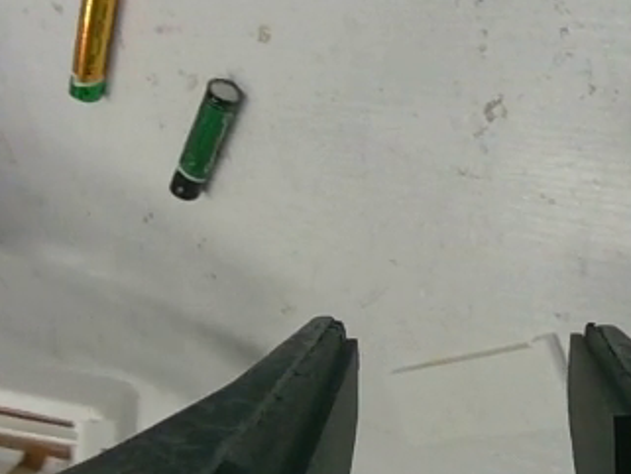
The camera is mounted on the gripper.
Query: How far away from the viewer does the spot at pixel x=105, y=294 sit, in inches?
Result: 13.8
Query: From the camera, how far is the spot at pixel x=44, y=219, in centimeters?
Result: 36.0
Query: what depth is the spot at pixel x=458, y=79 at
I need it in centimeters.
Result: 21.3
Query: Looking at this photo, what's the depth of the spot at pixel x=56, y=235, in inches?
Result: 14.1
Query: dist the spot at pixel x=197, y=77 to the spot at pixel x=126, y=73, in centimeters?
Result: 3.4
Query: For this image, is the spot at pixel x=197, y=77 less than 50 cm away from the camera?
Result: Yep.
